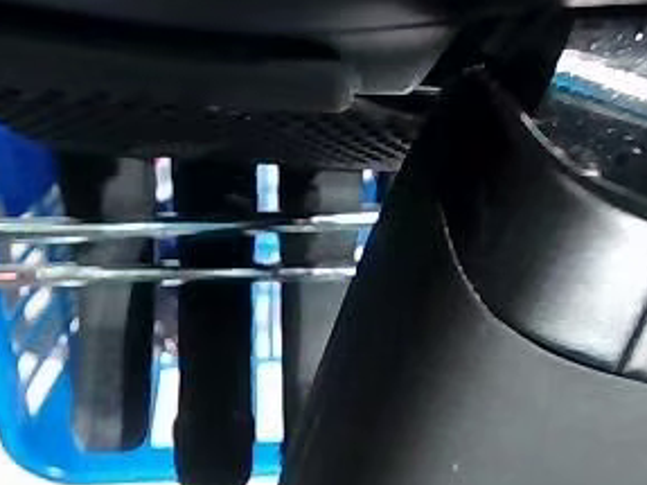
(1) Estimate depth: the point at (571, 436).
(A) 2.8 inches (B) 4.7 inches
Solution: A
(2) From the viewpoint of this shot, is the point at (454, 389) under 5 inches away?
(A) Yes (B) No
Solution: A
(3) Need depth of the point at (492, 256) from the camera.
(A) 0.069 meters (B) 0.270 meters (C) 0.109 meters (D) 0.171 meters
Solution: A
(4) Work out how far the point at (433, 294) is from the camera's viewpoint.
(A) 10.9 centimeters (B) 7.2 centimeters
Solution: B
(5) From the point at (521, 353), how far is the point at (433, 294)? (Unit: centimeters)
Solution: 1.0 centimeters
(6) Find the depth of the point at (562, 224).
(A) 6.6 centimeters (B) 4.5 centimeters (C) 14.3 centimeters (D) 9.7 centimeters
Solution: A
